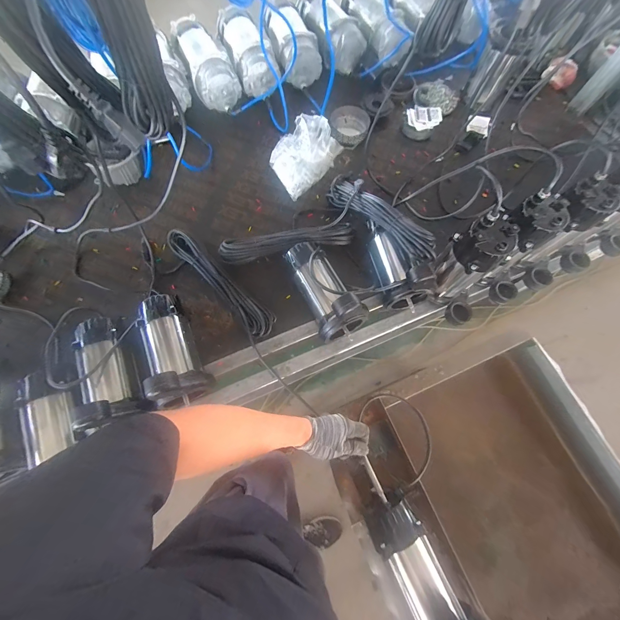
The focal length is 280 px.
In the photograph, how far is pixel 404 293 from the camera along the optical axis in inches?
24.60

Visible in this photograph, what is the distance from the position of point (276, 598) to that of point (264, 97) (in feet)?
3.628

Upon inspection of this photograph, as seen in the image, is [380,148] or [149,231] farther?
[380,148]

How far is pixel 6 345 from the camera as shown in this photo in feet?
2.198

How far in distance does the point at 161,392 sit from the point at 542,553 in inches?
38.21

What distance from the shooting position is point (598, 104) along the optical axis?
0.906 meters

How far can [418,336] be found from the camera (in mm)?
1512

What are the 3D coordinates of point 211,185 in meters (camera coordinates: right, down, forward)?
(-0.294, -0.370, 0.835)

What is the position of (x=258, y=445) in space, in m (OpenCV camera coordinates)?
(-0.081, 0.215, 0.445)

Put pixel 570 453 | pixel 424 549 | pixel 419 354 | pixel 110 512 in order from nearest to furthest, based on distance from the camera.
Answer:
1. pixel 110 512
2. pixel 424 549
3. pixel 570 453
4. pixel 419 354

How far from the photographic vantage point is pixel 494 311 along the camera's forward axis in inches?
60.59

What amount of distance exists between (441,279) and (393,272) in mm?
108

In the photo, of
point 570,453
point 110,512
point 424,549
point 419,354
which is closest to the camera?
point 110,512

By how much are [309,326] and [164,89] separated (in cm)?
50.5

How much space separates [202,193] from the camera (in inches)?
32.35

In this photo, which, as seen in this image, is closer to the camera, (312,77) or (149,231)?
(149,231)

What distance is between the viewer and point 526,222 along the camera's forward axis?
0.537m

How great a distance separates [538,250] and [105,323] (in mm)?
1021

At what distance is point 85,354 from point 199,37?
945 mm

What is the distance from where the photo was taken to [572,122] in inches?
34.97

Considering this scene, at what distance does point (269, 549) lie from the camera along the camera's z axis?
0.371 meters

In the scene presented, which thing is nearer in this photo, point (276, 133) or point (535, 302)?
point (276, 133)

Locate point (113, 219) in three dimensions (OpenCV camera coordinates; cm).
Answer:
(-56.9, -26.3, 81.3)
